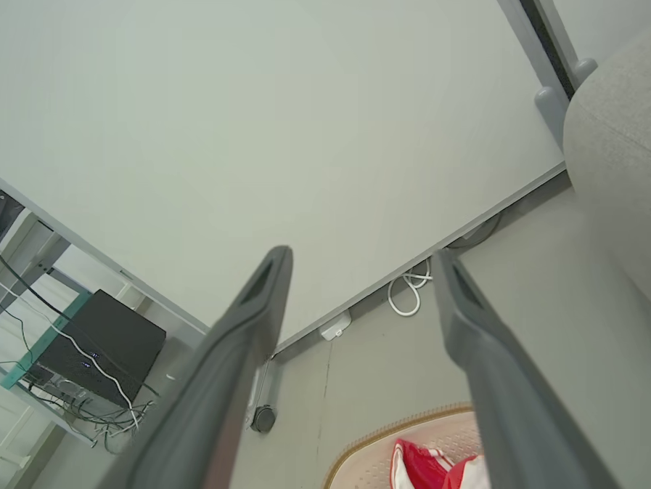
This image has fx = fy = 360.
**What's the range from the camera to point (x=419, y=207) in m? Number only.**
0.760

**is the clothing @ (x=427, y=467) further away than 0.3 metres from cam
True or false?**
True.

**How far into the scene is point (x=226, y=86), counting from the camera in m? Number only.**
0.655

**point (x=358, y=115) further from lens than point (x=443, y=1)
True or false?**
True.

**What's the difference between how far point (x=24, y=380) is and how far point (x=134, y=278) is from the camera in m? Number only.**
0.724

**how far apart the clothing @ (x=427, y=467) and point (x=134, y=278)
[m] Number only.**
0.784

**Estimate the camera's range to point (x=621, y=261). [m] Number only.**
0.383

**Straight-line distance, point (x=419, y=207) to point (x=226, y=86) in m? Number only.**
0.447

